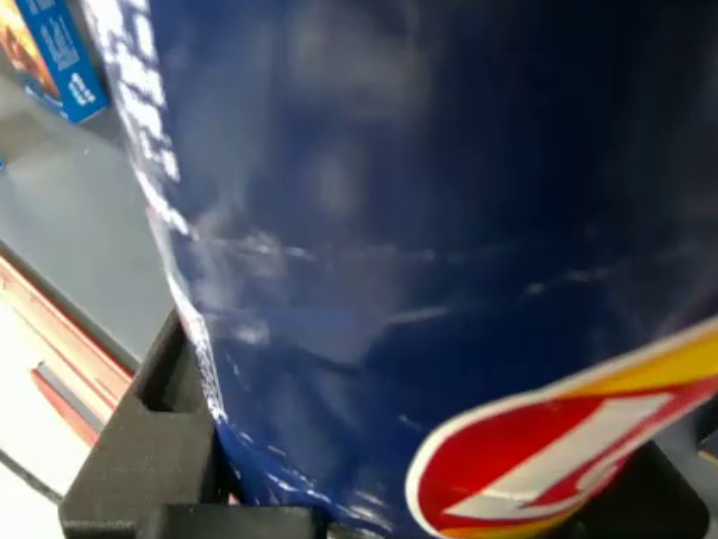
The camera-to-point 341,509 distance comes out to 2.8 inches.
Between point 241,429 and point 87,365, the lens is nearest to point 241,429.
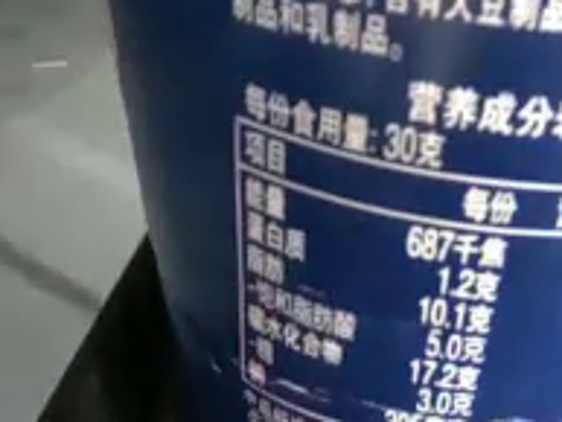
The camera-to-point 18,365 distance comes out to 11.0 inches.
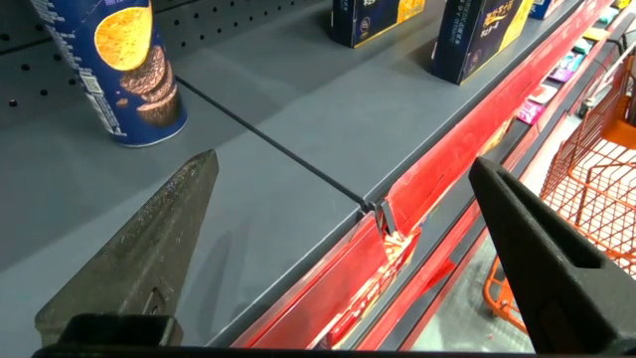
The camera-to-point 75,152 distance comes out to 10.3 inches.
